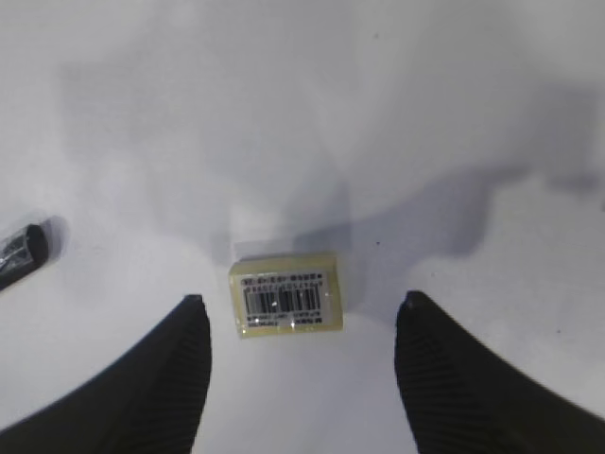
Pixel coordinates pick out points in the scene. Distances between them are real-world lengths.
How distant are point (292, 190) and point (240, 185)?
1.6cm

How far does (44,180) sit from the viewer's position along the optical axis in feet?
0.496

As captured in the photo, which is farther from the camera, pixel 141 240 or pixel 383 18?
pixel 141 240

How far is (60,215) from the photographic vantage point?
0.504ft

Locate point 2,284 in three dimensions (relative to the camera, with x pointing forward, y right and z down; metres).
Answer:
(0.156, -0.101, 0.025)

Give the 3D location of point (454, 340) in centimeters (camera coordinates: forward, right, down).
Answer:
(9.2, 2.9, 2.6)

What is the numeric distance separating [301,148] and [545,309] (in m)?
0.090

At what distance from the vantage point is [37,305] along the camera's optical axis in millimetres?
163

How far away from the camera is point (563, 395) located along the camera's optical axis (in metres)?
0.150

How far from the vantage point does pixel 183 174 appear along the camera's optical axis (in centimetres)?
14.6

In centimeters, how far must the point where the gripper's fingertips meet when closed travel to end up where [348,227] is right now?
3.4

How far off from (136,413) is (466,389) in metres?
0.052

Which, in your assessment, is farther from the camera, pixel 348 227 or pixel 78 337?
pixel 78 337

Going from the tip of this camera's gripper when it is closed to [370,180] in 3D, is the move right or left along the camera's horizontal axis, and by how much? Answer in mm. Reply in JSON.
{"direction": "right", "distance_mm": 21}

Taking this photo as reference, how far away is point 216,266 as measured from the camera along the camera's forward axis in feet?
0.498

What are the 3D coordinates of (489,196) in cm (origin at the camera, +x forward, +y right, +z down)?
(13.7, 5.4, -0.4)

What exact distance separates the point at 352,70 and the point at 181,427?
10.0 cm

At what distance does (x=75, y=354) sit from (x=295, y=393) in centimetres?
7.9

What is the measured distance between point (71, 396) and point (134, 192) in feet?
0.274

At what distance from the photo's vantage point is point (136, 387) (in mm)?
77

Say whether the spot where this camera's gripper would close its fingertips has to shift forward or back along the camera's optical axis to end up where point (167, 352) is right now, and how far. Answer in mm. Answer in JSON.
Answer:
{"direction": "back", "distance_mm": 33}

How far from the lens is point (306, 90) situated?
0.444 feet

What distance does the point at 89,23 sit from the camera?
13.8 centimetres

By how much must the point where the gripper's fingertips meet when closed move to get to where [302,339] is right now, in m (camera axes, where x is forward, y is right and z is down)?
(0.034, 0.000, 0.018)
